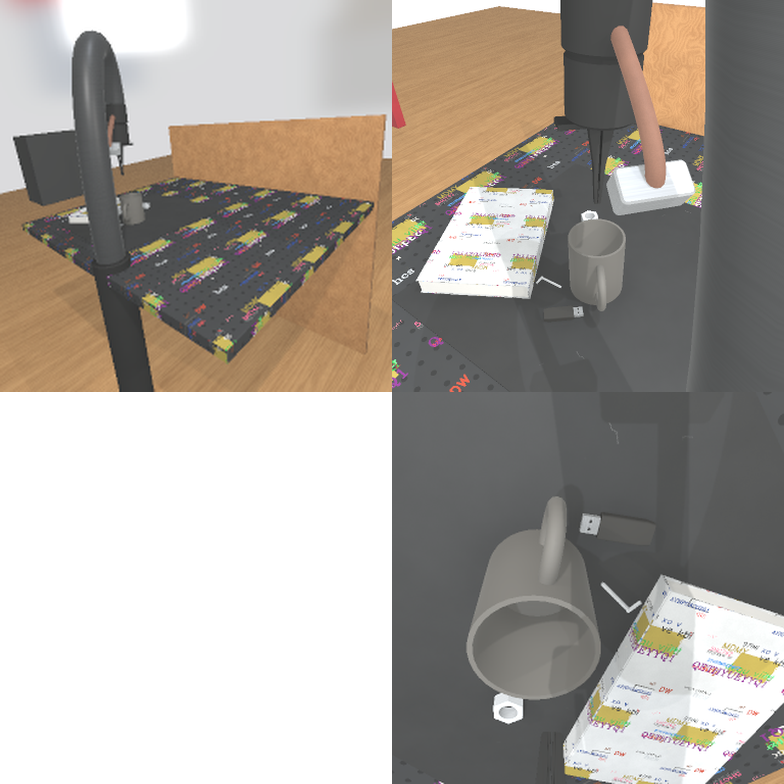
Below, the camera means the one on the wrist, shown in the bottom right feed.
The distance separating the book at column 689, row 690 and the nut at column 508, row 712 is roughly 16.1 cm.
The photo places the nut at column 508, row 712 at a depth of 33.8 cm.
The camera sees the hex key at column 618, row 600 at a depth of 29.0 cm.
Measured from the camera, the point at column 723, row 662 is 30.4 cm away.
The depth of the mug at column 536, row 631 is 27.2 cm.
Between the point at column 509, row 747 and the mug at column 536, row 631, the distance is 16.8 cm.
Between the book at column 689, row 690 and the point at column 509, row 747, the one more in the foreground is the book at column 689, row 690.
